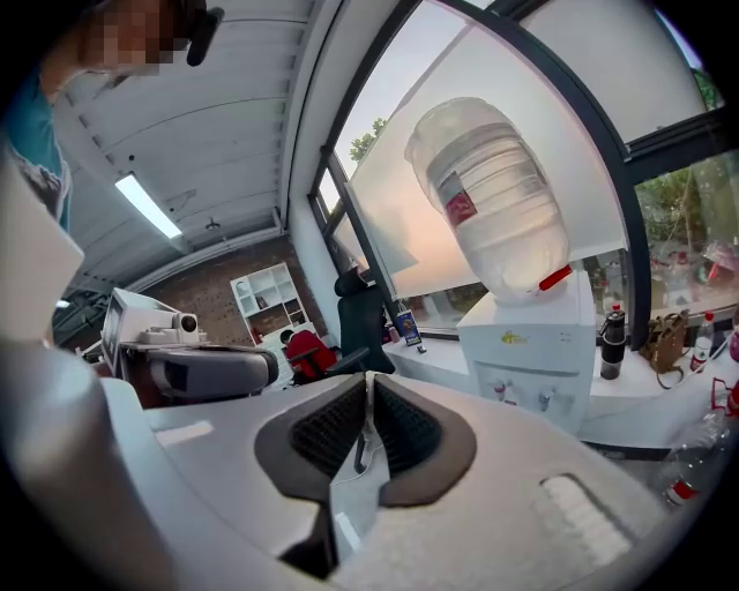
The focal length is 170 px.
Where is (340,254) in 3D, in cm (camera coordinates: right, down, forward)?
(-41.0, -51.4, 238.4)

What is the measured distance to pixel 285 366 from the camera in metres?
2.34

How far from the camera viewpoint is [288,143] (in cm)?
139.3

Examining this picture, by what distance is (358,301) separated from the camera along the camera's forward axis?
1256 millimetres

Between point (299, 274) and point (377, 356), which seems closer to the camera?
point (377, 356)

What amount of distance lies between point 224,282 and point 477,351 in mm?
3437

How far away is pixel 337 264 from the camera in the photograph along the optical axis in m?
2.49

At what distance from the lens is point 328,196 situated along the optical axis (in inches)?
81.46

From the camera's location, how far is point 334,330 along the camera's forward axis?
2.95m

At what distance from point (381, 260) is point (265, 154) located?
1.83 meters

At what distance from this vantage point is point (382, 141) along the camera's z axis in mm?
1035

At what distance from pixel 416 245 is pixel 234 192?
2.42m

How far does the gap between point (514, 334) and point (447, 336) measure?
3.345 ft

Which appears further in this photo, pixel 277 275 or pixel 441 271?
pixel 277 275

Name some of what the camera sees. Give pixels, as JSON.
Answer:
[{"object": "big upturned water bottle", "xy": [491, 196]}]

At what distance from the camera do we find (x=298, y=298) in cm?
295.2

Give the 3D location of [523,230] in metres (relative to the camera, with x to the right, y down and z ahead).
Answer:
(0.268, -0.106, 0.236)

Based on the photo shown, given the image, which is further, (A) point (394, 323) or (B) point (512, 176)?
(A) point (394, 323)
